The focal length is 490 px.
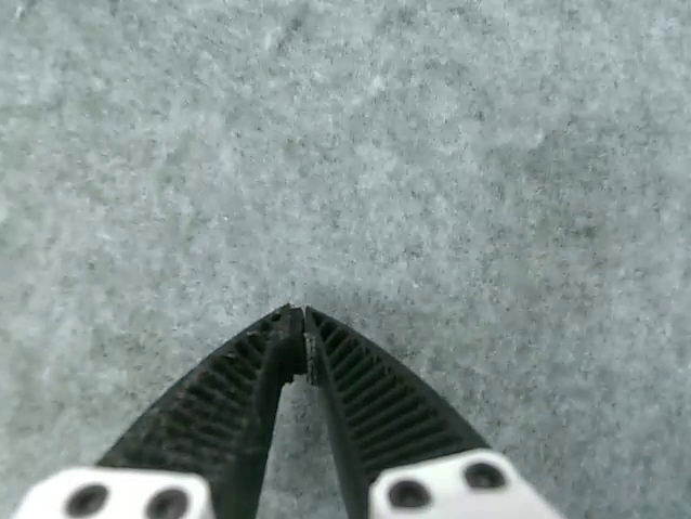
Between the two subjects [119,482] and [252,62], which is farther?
[252,62]

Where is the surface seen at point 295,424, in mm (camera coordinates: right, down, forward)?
(-14, 45, 135)

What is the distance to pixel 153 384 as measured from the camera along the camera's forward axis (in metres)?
0.13

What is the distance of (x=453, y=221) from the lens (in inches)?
5.91

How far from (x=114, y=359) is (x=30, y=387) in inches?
0.85

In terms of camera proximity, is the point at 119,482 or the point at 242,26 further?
the point at 242,26

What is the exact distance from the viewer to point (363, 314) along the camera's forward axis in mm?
141

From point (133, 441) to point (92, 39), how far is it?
0.12m

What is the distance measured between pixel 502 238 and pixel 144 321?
0.11 m

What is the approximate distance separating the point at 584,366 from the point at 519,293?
30 mm

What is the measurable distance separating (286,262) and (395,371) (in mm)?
49

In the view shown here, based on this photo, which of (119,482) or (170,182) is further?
(170,182)

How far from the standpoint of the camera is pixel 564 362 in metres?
0.15

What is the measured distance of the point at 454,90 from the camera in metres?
0.15

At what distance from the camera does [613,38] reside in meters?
0.17

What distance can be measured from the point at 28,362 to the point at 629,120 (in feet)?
0.63

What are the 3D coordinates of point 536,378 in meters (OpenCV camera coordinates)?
(0.057, 0.036, 0.149)

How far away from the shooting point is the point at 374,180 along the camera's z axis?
0.481 feet

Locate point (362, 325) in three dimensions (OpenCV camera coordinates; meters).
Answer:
(0.005, 0.019, 0.141)

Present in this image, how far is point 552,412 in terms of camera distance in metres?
0.15

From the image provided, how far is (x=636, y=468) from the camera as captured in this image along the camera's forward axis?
0.15 metres
